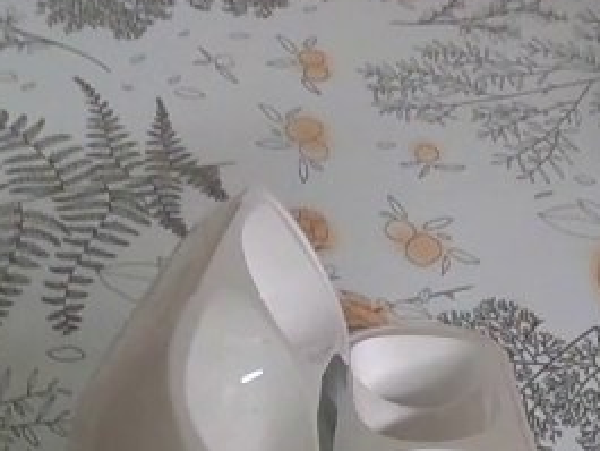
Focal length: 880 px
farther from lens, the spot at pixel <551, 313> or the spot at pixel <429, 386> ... The spot at pixel <551, 313>.
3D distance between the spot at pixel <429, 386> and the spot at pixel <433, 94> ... 23.6 cm.
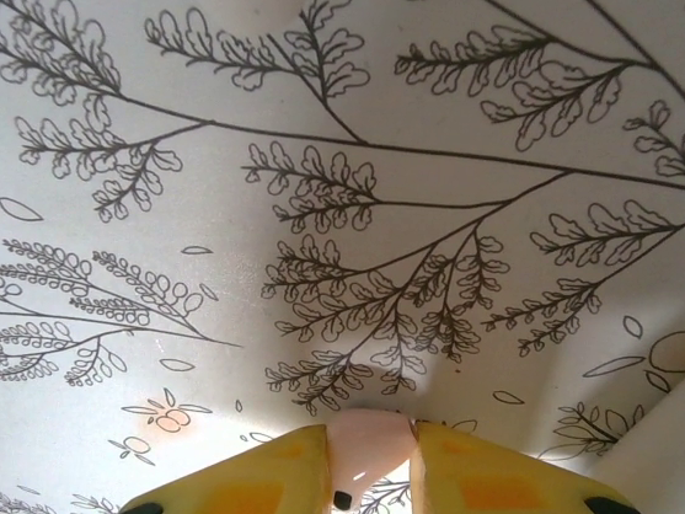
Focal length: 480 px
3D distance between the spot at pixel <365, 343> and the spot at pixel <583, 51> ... 5.3 cm.
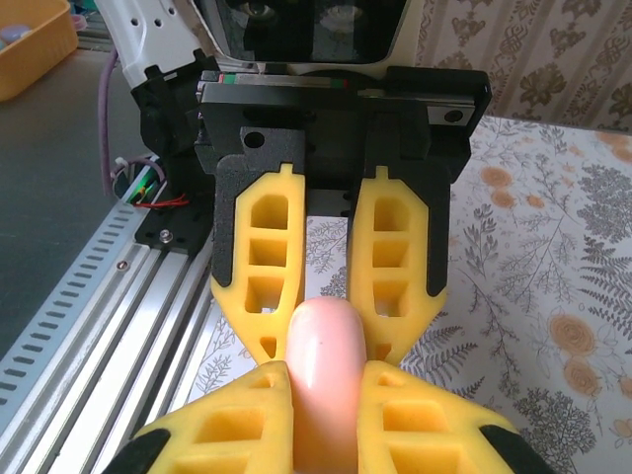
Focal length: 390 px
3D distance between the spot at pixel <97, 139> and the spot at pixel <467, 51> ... 56.0 cm.
